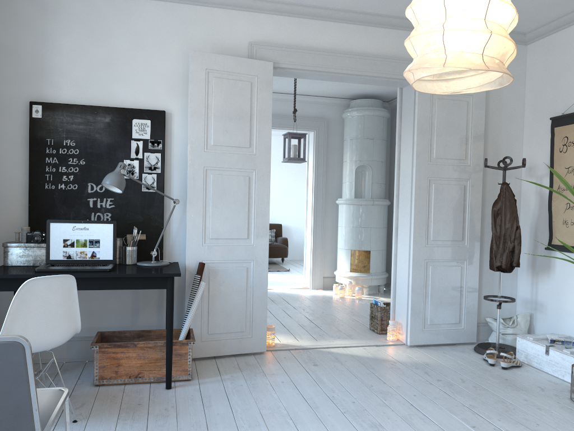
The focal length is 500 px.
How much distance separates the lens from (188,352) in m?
3.36

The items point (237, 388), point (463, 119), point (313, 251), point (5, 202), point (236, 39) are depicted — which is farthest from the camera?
point (313, 251)

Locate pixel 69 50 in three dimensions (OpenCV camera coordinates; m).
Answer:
(-1.61, -1.29, 3.67)

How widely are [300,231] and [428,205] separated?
23.5 feet

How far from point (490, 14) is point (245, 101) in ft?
8.69

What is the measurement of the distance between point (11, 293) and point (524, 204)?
4378 mm

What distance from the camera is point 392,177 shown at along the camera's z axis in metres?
7.48

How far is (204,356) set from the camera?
3840 millimetres

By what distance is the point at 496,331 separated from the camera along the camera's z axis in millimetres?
4254

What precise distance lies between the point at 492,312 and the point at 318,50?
2840 mm

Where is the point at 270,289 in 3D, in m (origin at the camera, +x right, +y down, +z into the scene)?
(-0.24, 0.94, 7.22)

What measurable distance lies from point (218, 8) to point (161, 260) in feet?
6.63

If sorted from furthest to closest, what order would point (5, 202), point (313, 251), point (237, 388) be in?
point (313, 251), point (5, 202), point (237, 388)

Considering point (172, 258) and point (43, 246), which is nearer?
point (43, 246)

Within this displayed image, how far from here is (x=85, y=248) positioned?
3.39 meters

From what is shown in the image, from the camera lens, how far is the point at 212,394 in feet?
10.3

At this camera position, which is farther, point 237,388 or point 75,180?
point 75,180

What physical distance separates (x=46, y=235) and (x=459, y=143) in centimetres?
340

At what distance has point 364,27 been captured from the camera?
421 cm

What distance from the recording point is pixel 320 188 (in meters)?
7.29

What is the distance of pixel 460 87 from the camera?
66.7 inches

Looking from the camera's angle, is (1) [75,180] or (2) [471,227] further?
(2) [471,227]

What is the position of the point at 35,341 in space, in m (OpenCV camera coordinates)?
(-1.27, 0.59, 2.51)
